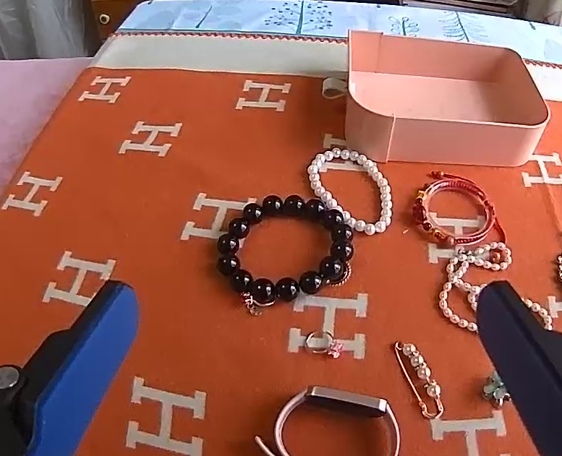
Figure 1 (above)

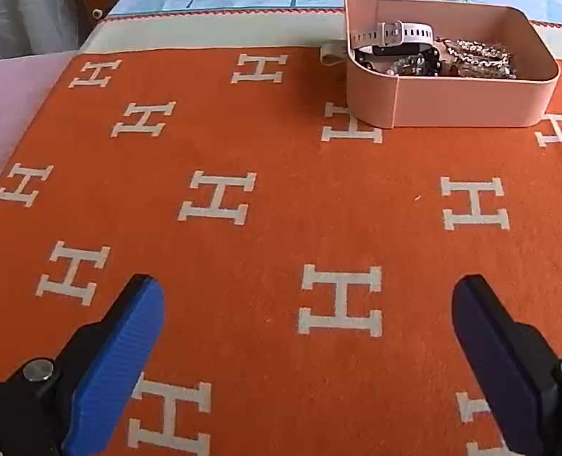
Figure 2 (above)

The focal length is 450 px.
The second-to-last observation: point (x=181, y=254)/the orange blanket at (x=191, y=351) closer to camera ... the orange blanket at (x=191, y=351)
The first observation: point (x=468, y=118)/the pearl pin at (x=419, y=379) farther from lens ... point (x=468, y=118)
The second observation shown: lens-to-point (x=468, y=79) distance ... 283 millimetres
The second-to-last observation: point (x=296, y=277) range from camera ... 292 millimetres
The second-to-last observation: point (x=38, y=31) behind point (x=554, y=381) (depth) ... 1085 millimetres
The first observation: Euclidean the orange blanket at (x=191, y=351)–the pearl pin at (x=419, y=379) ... 137 millimetres
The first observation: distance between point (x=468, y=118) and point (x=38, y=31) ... 1328 millimetres
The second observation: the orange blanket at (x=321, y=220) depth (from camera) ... 283 millimetres
